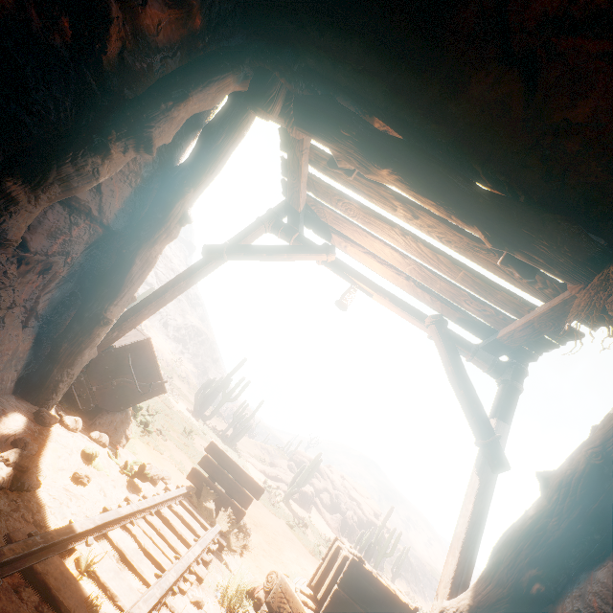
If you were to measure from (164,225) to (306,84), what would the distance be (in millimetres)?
2134

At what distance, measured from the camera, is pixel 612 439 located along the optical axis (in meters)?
2.42

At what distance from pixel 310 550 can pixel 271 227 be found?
12.1 meters

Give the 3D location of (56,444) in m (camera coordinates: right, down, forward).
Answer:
(-2.45, 1.35, 3.00)

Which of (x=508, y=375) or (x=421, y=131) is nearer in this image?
(x=421, y=131)

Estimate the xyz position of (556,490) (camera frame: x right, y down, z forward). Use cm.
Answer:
(202, 149, 247)

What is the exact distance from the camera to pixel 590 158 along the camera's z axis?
7.24 ft

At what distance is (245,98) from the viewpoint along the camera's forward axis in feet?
10.3

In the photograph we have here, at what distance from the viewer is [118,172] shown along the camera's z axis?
2938mm

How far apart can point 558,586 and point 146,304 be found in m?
5.35

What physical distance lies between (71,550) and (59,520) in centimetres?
25

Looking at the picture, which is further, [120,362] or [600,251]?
[120,362]

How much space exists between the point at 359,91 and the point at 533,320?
324 cm

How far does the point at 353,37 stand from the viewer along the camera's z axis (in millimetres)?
2562

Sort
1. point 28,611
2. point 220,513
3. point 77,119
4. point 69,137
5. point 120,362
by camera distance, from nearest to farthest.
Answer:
point 28,611, point 69,137, point 77,119, point 220,513, point 120,362

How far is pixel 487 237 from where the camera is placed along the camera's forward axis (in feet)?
9.09

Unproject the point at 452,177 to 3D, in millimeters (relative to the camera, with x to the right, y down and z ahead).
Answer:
(1307, -1153, 2742)

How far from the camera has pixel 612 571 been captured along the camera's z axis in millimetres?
2049

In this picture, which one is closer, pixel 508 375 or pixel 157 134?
pixel 157 134

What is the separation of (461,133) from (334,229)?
2.67 metres

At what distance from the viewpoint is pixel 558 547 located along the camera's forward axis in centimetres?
233

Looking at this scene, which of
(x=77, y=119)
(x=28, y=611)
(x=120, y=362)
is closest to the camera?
(x=28, y=611)

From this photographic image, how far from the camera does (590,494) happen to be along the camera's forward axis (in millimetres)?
2328
